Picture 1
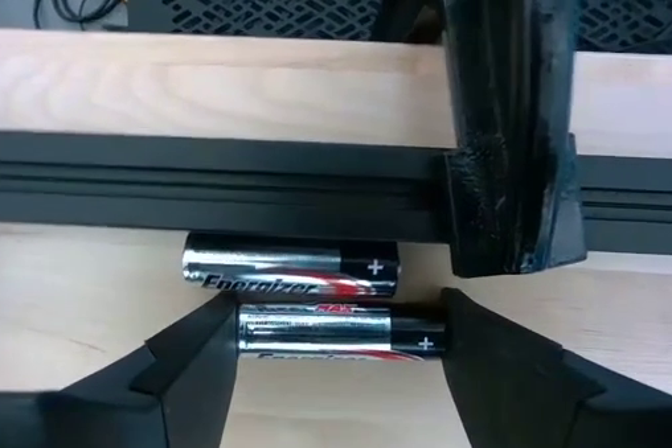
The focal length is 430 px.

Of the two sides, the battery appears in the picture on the left.
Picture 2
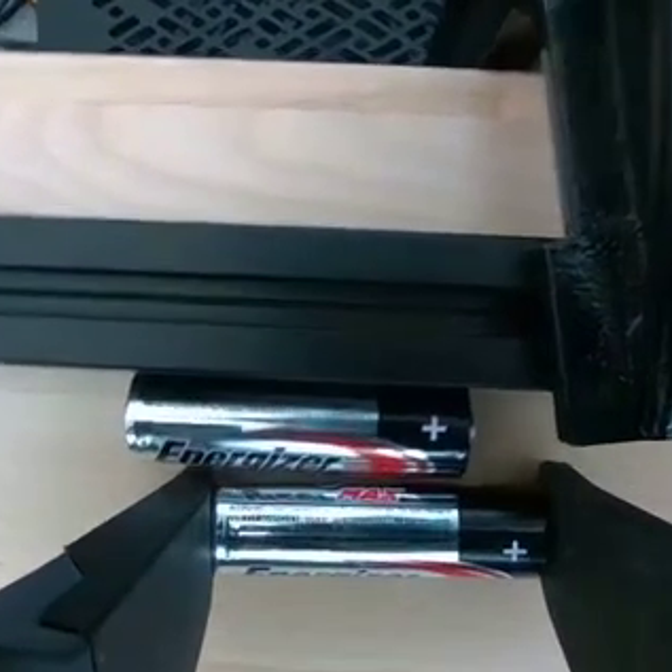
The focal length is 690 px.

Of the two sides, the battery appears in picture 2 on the left.
